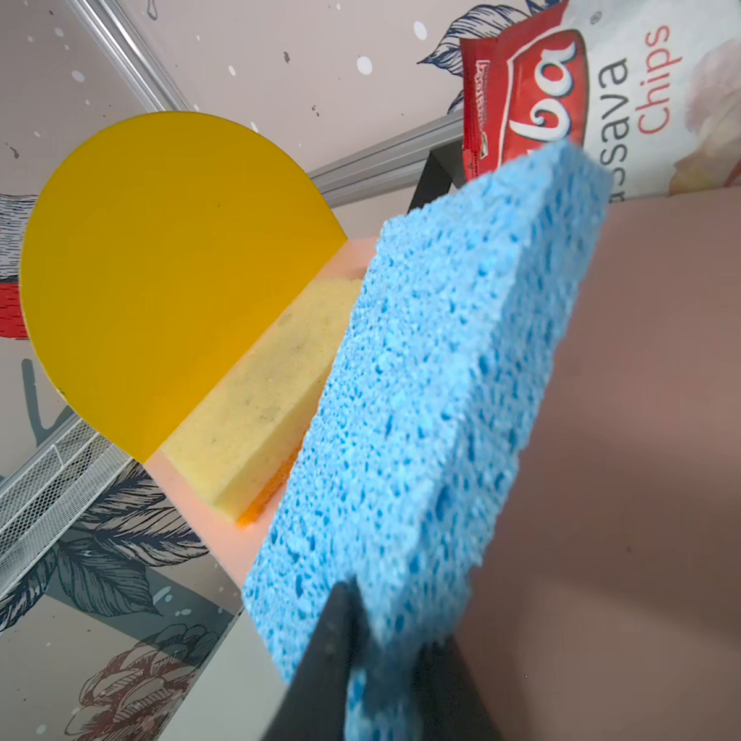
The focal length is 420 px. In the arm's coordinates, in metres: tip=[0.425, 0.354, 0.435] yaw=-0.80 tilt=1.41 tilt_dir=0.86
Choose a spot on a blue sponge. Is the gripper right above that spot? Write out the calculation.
Blue sponge: at (406, 467)
Spot straight below the gripper: (382, 603)
Gap right in the image ~ 0.019 m
Gap up in the image ~ 0.008 m
Image right, in the arm's axes = (cos(yaw), sin(yaw)) = (cos(-0.80), sin(-0.80)) = (0.697, -0.717)
Image up, in the arm's axes = (-sin(yaw), cos(yaw)) = (0.717, 0.697)
Move = gap right * image right + gap up * image up = 0.019 * (0.697, -0.717) + 0.008 * (0.717, 0.697) = (0.019, -0.008) m
Target = tip + move = (0.425, 0.354) + (0.019, -0.008) = (0.444, 0.346) m
Distance to move = sqrt(0.019**2 + (-0.008)**2) = 0.021 m
Lined up (within 0.02 m)? 0.021 >= 0.02, so no
